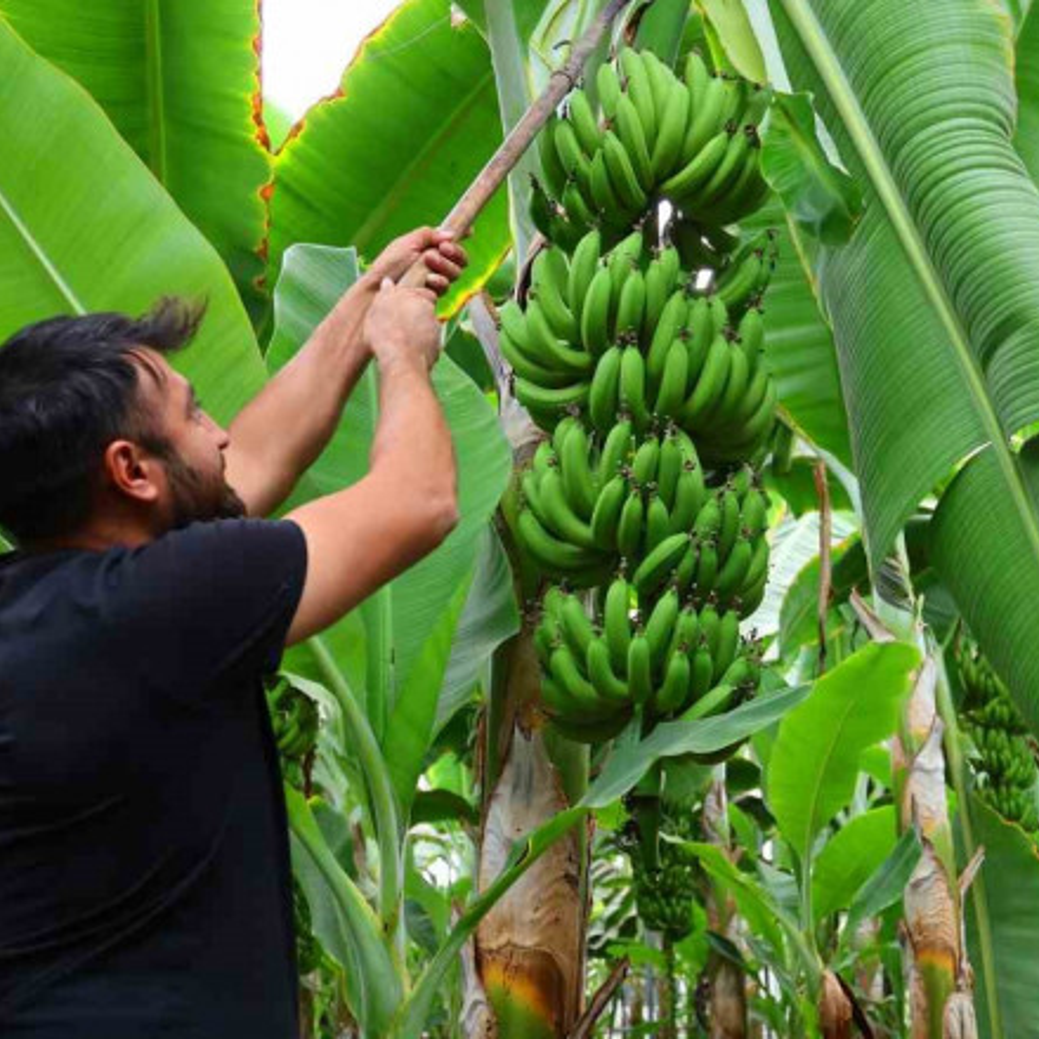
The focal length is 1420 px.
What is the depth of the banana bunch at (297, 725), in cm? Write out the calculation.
Edge pixels: (281, 680), (298, 761)
Actual size ~ 14.1 cm
Size in pixels = sqrt((298 - 281)**2 + (761 - 680)**2) = 83 px
Distance from the camera = focal length * actual size / size in pixels = 1420 * 14.1 / 83 = 241.2 cm
